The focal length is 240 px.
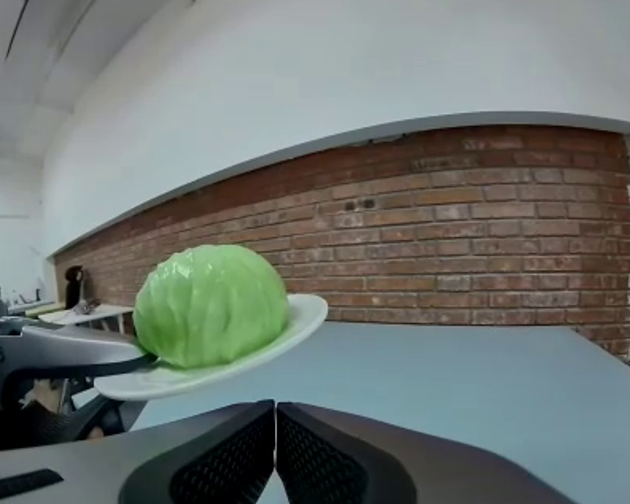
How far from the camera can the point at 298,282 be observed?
3.173 feet

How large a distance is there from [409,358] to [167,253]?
134.7 centimetres

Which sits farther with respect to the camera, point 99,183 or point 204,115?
point 99,183

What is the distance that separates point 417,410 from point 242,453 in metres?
0.377

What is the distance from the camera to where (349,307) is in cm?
89.0

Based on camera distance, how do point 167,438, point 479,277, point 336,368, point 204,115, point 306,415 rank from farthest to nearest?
point 204,115, point 479,277, point 336,368, point 306,415, point 167,438

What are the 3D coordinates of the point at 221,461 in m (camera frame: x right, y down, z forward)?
(-0.029, 0.069, 0.057)

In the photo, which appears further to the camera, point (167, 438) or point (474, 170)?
point (474, 170)

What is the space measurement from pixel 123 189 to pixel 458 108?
1754mm

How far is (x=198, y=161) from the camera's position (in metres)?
0.995

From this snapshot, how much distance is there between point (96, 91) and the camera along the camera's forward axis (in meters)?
1.514

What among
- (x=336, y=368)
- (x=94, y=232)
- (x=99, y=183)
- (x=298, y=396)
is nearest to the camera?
(x=298, y=396)

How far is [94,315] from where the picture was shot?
1131 millimetres

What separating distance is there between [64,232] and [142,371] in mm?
3115

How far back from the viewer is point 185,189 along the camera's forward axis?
1.095 m

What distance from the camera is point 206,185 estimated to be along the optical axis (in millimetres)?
1082

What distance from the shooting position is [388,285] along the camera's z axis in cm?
84.1

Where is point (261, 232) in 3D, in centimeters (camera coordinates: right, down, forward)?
(-23.0, -8.6, 102.9)

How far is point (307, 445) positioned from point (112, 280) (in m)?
2.254

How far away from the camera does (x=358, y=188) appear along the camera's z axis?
0.881 m

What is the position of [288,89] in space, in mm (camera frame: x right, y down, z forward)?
(-81, -613, 829)

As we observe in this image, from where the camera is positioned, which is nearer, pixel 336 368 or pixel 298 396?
pixel 298 396

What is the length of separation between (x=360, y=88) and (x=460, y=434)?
0.927 meters
